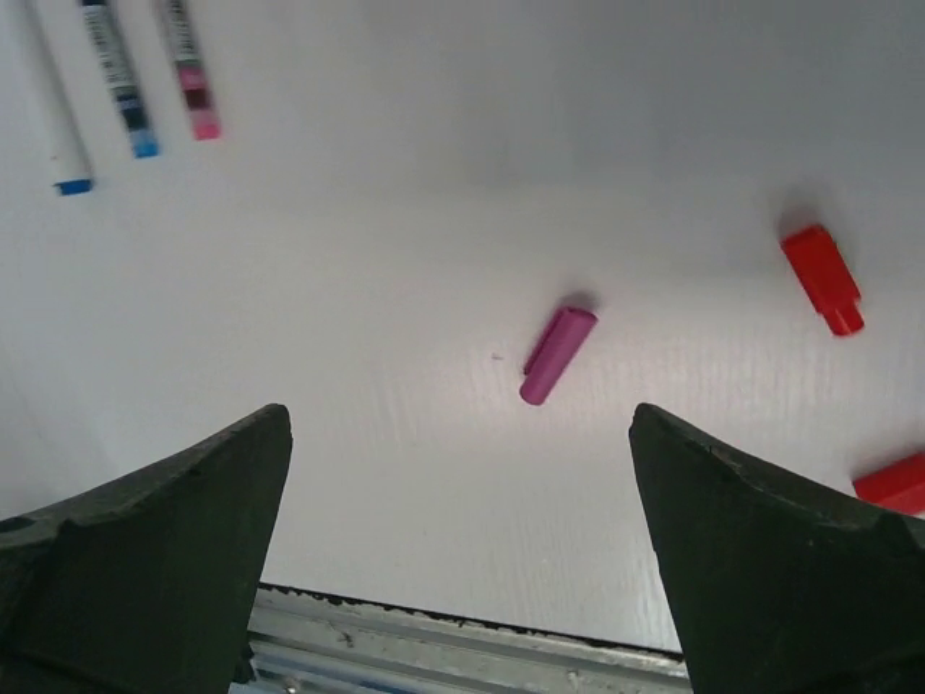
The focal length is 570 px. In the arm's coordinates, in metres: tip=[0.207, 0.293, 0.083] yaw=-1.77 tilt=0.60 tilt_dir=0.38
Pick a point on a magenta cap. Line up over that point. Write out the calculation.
Magenta cap: at (570, 326)
Going straight down, the gripper lands at: (528, 319)
Error right in the picture ≈ 0.018 m
Error up in the picture ≈ 0.003 m
Picture right, in the arm's axes = (cos(yaw), sin(yaw)) = (cos(-1.77), sin(-1.77)) = (-0.198, -0.980)
Picture up, in the arm's axes = (-sin(yaw), cos(yaw)) = (0.980, -0.198)
Move = error right · picture right + error up · picture up = 0.018 · (-0.198, -0.980) + 0.003 · (0.980, -0.198) = (-0.001, -0.018) m
New position = tip + move = (0.207, 0.293) + (-0.001, -0.018) = (0.206, 0.275) m
Distance to move = √((-0.001)² + (-0.018)²) = 0.018 m
Lined up to begin with (within 0.02 m)? 0.018 < 0.02, so yes
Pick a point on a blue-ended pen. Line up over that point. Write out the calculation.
Blue-ended pen: at (120, 68)
Going straight down, the gripper lands at: (528, 319)
Error right in the picture ≈ -0.175 m
Error up in the picture ≈ 0.088 m
Picture right, in the arm's axes = (cos(yaw), sin(yaw)) = (cos(-1.77), sin(-1.77)) = (-0.198, -0.980)
Picture up, in the arm's axes = (-sin(yaw), cos(yaw)) = (0.980, -0.198)
Move = error right · picture right + error up · picture up = -0.175 · (-0.198, -0.980) + 0.088 · (0.980, -0.198) = (0.121, 0.154) m
New position = tip + move = (0.207, 0.293) + (0.121, 0.154) = (0.328, 0.447) m
Distance to move = √(0.121² + 0.154²) = 0.196 m
Lined up to begin with (within 0.02 m)? 0.196 ≥ 0.02, so no
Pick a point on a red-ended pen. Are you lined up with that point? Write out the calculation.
Red-ended pen: at (181, 42)
Going straight down, the gripper lands at: (528, 319)
Error right in the picture ≈ -0.141 m
Error up in the picture ≈ 0.096 m
Picture right, in the arm's axes = (cos(yaw), sin(yaw)) = (cos(-1.77), sin(-1.77)) = (-0.198, -0.980)
Picture up, in the arm's axes = (-sin(yaw), cos(yaw)) = (0.980, -0.198)
Move = error right · picture right + error up · picture up = -0.141 · (-0.198, -0.980) + 0.096 · (0.980, -0.198) = (0.122, 0.119) m
New position = tip + move = (0.207, 0.293) + (0.122, 0.119) = (0.329, 0.412) m
Distance to move = √(0.122² + 0.119²) = 0.170 m
Lined up (within 0.02 m)? 0.170 ≥ 0.02, so no
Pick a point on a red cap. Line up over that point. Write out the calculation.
Red cap: at (814, 256)
Going straight down, the gripper lands at: (528, 319)
Error right in the picture ≈ 0.087 m
Error up in the picture ≈ 0.035 m
Picture right, in the arm's axes = (cos(yaw), sin(yaw)) = (cos(-1.77), sin(-1.77)) = (-0.198, -0.980)
Picture up, in the arm's axes = (-sin(yaw), cos(yaw)) = (0.980, -0.198)
Move = error right · picture right + error up · picture up = 0.087 · (-0.198, -0.980) + 0.035 · (0.980, -0.198) = (0.017, -0.092) m
New position = tip + move = (0.207, 0.293) + (0.017, -0.092) = (0.224, 0.201) m
Distance to move = √(0.017² + (-0.092)²) = 0.094 m
Lined up to begin with (within 0.02 m)? 0.094 ≥ 0.02, so no
